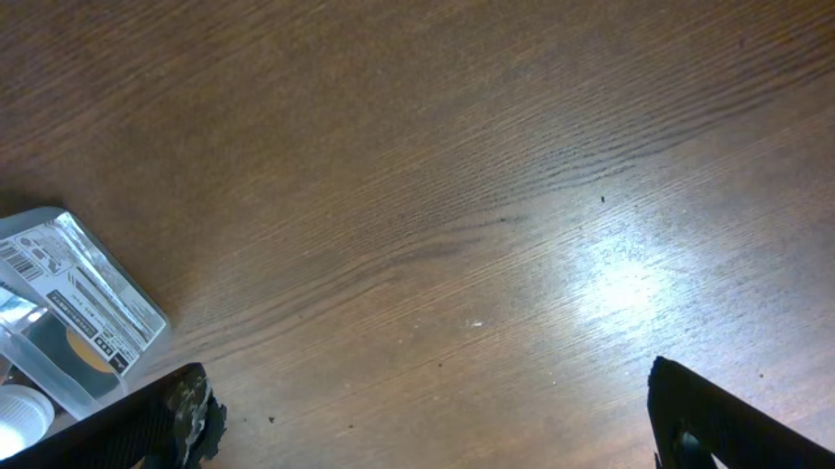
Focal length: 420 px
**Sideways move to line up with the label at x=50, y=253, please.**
Left: 199 mm.

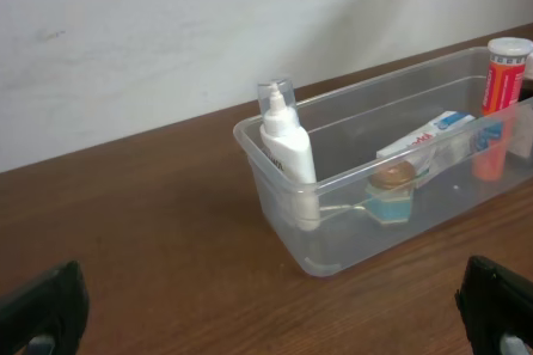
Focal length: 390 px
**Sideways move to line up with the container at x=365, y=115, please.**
Right: 94 mm.

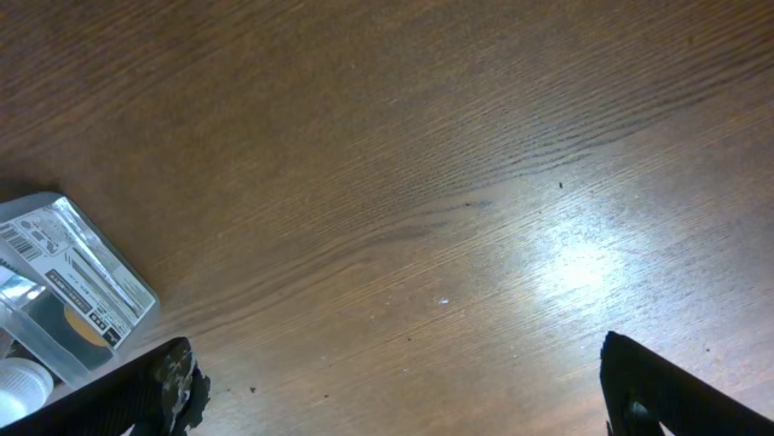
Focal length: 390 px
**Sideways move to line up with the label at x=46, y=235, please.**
Left: 198 mm.

